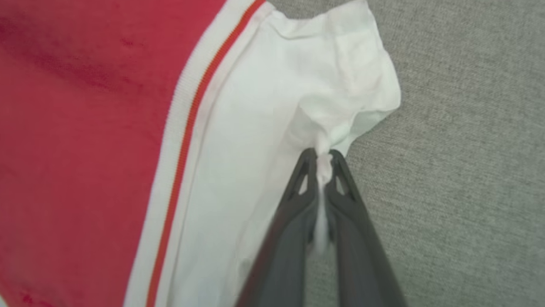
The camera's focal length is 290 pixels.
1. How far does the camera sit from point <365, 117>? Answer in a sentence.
The camera is separated from point <365, 117> by 11.4 centimetres.
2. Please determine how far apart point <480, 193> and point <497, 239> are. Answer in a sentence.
Between point <480, 193> and point <497, 239>, the distance is 1.9 centimetres.
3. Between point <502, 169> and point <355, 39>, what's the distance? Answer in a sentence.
The real-world distance between point <502, 169> and point <355, 39> is approximately 8.3 centimetres.
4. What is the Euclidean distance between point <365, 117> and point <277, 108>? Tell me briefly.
Straight-line distance, point <365, 117> to point <277, 108>: 3.7 centimetres.
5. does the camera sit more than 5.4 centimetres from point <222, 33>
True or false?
True.
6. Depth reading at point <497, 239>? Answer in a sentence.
The distance between the camera and point <497, 239> comes out to 10.9 centimetres.
